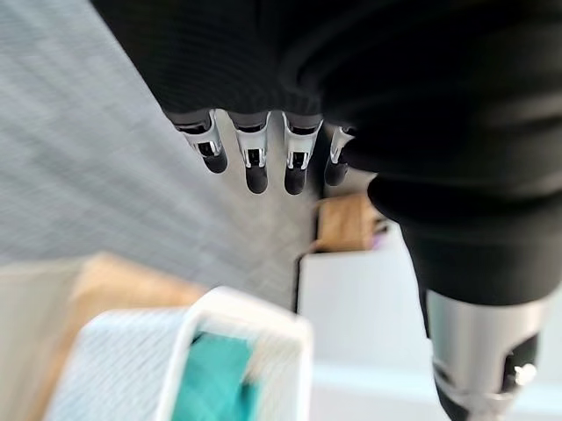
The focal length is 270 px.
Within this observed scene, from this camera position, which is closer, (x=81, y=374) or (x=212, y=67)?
(x=212, y=67)

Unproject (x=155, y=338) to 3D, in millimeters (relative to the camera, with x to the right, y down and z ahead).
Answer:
(-108, 92, 227)

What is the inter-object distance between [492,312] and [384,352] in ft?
4.650

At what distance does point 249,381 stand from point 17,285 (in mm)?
303

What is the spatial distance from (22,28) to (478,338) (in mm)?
774

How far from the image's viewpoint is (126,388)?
0.217 m

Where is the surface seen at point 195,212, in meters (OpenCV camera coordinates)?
(-0.293, -0.045, 0.881)

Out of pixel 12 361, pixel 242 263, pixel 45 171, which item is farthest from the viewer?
pixel 242 263

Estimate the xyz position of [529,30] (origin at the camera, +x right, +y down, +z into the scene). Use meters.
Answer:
(0.034, -0.028, 0.038)

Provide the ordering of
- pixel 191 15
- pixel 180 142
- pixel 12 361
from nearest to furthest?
pixel 191 15 < pixel 12 361 < pixel 180 142

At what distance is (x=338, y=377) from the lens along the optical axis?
1.325 meters

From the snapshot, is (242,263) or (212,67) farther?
(242,263)

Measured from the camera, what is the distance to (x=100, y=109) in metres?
0.621

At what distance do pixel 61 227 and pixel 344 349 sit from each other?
1.258 m

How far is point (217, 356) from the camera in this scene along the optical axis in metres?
0.323

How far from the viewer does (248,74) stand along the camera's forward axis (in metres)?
0.065

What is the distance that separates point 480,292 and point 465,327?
1.1cm

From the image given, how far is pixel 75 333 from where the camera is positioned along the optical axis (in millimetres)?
256

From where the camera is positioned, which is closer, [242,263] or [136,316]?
[136,316]

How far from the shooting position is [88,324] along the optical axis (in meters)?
0.256

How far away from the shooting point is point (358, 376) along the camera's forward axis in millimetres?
1286

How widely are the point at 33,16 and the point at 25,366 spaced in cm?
62.0

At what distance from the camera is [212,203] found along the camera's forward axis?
3.118 feet
